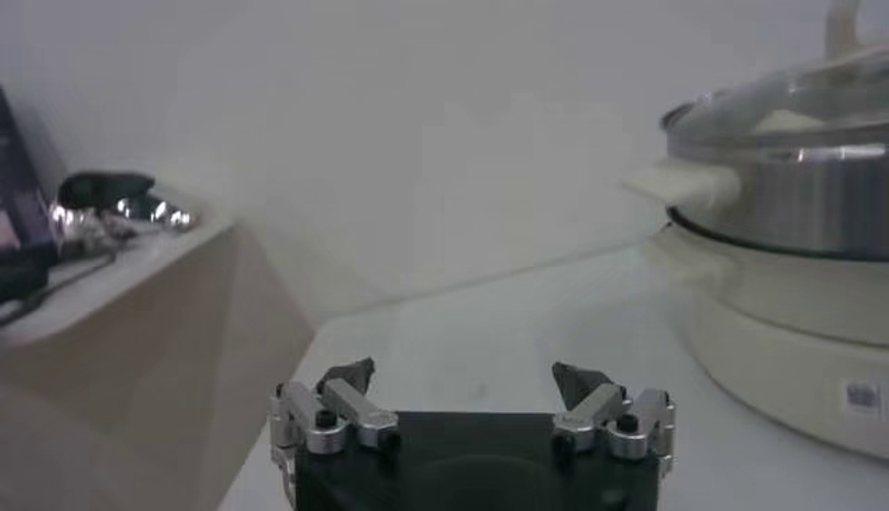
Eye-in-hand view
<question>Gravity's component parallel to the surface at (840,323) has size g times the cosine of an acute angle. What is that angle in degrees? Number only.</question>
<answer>3</answer>
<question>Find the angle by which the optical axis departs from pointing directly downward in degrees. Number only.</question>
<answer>70</answer>
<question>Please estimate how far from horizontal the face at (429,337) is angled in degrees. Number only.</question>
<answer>0</answer>
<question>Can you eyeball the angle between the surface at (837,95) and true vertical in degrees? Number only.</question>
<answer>11</answer>
